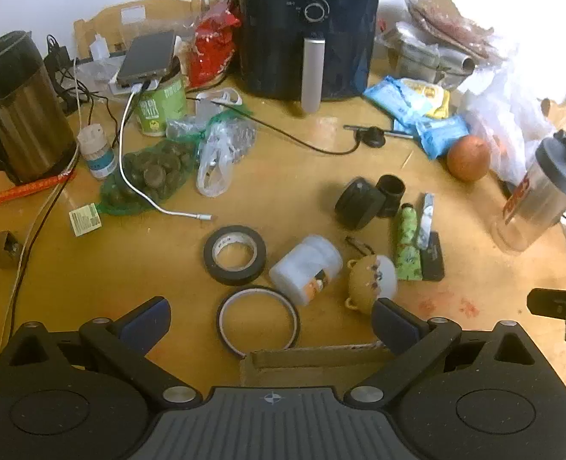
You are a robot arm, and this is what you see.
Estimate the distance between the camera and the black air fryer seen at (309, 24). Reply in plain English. Seen from the camera, the black air fryer seen at (309, 24) lies at a depth of 14.8 inches.
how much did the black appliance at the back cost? Can't tell, the photo doesn't show what it cost.
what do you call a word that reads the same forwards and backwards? It's called a palindrome, like "level".
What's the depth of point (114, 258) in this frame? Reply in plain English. The depth at point (114, 258) is 12.0 inches.
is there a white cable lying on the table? yes, on the left side
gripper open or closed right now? It's open, with the two black fingers well apart.
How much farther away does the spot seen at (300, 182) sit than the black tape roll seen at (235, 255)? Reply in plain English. The front-to-back separation from the black tape roll seen at (235, 255) back to the spot seen at (300, 182) is 2.7 inches.
